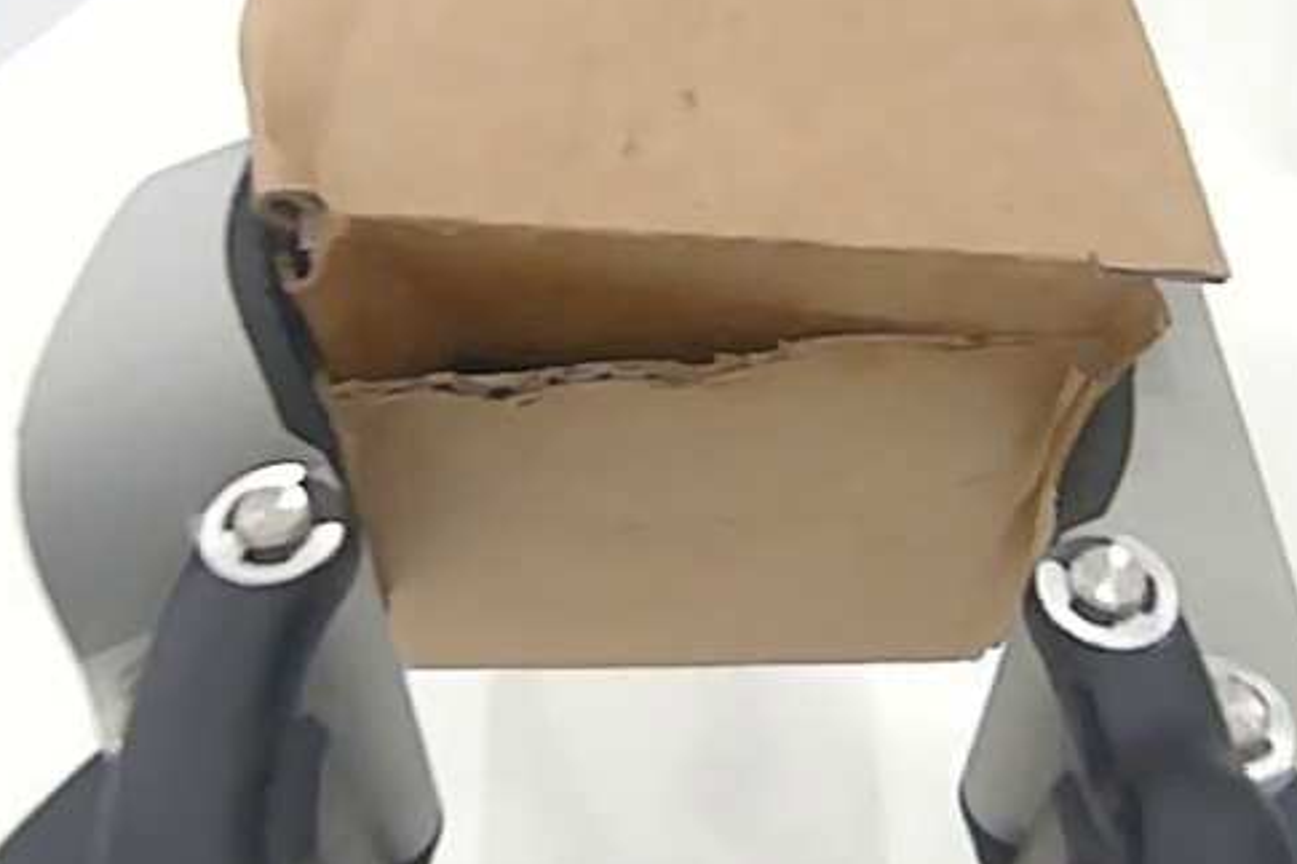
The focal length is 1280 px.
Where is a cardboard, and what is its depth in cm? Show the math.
Pixel: (718, 153)
Edge pixels: (260, 196), (1202, 196)
Span in the image = 1202 - 260 = 942 px
Real span: about 7.3 cm
Depth = focal length * real span / span in the image = 1280 * 7.3 / 942 = 9.9 cm
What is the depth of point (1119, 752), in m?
0.077
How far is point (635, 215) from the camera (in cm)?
9.6
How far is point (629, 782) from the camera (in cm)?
26.8
